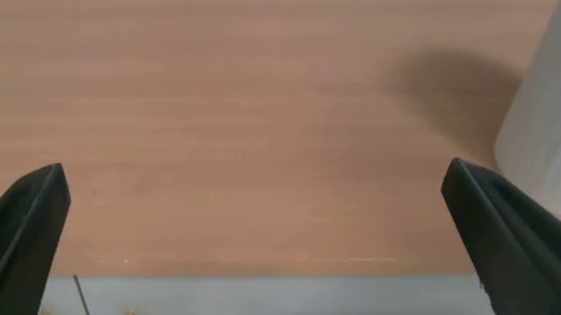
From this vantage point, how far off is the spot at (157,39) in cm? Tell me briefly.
Maybe 70.3 cm.

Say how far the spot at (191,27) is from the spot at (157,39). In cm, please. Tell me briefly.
6.2 cm

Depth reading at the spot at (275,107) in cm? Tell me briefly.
Depth: 58.1 cm.

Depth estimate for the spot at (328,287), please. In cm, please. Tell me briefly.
It's about 43.6 cm away.

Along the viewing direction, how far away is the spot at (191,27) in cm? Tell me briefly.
Looks like 74.2 cm.

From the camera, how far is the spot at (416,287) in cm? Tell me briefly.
Looks like 44.7 cm.

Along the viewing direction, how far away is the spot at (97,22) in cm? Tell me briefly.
That's 74.1 cm.

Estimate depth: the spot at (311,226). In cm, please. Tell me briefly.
The camera is 43.4 cm from the spot at (311,226).

